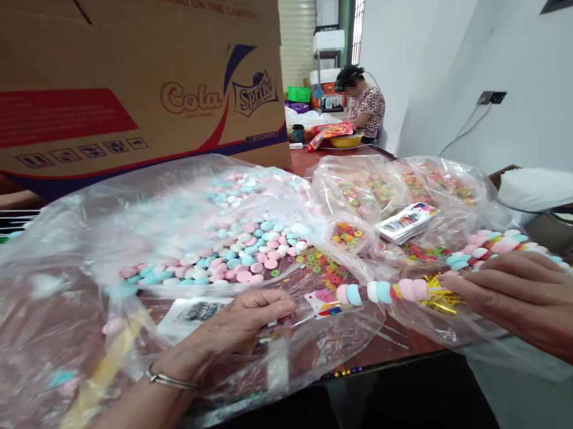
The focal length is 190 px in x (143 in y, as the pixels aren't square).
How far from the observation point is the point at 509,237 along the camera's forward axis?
28.2 centimetres

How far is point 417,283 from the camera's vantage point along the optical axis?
0.552 ft

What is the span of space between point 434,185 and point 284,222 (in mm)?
400

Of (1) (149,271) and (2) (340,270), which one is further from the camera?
(1) (149,271)

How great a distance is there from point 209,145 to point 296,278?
538mm

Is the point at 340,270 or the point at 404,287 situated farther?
the point at 340,270

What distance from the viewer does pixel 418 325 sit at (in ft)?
0.794

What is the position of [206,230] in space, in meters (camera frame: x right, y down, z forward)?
(-0.156, 0.043, 0.415)

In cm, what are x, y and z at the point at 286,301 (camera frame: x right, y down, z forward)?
(0.2, 13.9, 23.2)

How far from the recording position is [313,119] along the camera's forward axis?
1516 millimetres

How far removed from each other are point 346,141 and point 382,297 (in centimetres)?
107.3

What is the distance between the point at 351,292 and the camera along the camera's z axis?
0.202 meters

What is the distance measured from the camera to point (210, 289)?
354mm

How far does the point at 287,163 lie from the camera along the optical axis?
0.843 meters

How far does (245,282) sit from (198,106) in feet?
1.875

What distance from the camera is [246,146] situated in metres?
0.678

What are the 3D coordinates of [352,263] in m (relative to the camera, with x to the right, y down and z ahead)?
(0.118, 0.116, 0.318)

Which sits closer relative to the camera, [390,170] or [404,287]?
[404,287]

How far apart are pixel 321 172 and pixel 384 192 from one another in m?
0.179

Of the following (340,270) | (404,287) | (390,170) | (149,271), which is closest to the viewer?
(404,287)

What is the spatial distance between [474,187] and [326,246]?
1.428 ft

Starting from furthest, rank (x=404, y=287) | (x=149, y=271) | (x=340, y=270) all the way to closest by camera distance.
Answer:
(x=149, y=271)
(x=340, y=270)
(x=404, y=287)

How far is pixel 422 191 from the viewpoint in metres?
0.463
